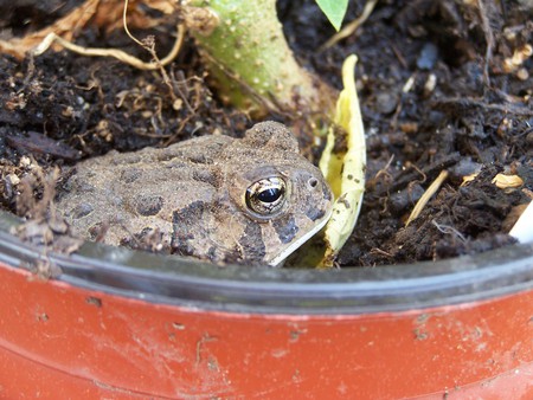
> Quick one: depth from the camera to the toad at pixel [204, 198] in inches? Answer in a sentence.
It's roughly 9.1 inches from the lens.
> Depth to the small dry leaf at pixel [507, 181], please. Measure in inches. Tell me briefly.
Approximately 8.6 inches.
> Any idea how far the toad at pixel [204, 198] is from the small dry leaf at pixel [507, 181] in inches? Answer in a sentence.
It's about 2.6 inches.
